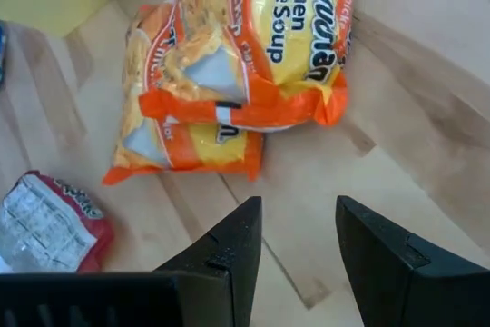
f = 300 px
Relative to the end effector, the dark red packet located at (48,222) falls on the left.
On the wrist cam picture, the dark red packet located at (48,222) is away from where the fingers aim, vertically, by 7 centimetres down.
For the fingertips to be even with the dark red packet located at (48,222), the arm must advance 10 centimetres.
